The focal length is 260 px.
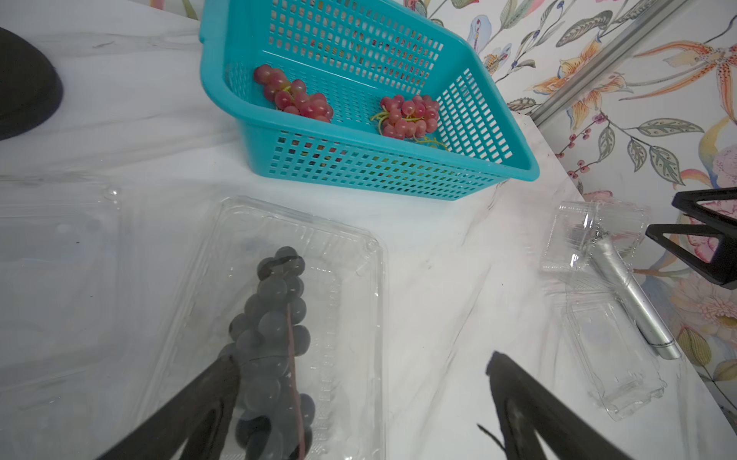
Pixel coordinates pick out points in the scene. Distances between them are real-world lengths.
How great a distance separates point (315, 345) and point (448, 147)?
1.085 ft

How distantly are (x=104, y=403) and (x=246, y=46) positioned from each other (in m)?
0.30

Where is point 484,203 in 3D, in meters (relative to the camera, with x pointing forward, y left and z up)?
(0.413, -0.191, 0.031)

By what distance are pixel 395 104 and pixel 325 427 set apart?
0.35 metres

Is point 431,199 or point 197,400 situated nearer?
point 197,400

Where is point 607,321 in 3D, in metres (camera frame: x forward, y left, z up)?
(0.411, -0.386, -0.146)

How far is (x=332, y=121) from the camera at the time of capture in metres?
0.34

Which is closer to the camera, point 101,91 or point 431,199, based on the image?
point 101,91

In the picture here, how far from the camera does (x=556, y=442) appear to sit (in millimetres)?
64

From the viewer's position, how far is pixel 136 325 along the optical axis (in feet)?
0.57

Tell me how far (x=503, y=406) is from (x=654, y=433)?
0.47 metres

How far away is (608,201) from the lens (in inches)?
23.88

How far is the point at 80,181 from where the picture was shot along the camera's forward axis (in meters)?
0.20

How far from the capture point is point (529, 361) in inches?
12.01

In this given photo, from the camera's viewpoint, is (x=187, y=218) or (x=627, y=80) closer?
(x=187, y=218)

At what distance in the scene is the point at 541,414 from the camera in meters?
0.07

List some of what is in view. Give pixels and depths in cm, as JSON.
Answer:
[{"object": "dark grapes", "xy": [275, 318], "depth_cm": 16.6}, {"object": "teal basket", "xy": [359, 167], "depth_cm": 25.3}]

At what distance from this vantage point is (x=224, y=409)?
0.09 m
